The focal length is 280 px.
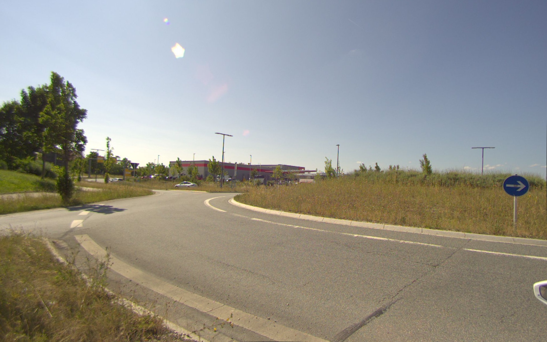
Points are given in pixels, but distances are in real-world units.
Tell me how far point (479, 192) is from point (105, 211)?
48.8 feet

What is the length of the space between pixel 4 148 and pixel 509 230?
51754 mm

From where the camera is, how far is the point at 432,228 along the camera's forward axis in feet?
25.3

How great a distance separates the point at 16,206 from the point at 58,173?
3.57m

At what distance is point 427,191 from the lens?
11.7 meters

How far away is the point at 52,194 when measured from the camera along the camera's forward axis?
550 inches

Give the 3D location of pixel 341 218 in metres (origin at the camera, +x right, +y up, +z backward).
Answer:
(2.14, -1.40, -9.09)

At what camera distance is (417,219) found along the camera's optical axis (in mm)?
9506

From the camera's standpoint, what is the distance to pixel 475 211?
9.73 m

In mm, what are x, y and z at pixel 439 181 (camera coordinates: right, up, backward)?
(8125, -408, -13899)

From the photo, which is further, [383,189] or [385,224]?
[383,189]

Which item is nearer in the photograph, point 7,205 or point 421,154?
point 7,205

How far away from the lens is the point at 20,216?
28.3 feet

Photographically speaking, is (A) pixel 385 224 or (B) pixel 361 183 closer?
(A) pixel 385 224

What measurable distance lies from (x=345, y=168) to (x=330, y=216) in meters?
10.5

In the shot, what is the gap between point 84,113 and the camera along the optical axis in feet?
46.4

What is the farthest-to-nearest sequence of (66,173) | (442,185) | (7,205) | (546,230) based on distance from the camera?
(66,173) → (442,185) → (7,205) → (546,230)

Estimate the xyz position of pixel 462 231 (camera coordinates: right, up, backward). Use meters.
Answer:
(4.93, -1.49, -7.38)

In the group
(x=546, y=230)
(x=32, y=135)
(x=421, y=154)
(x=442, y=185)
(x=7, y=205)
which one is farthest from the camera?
(x=32, y=135)

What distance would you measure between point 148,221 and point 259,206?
4.95 meters

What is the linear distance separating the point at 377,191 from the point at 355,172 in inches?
226

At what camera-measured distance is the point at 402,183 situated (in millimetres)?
13710

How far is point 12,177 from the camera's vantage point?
61.0 feet
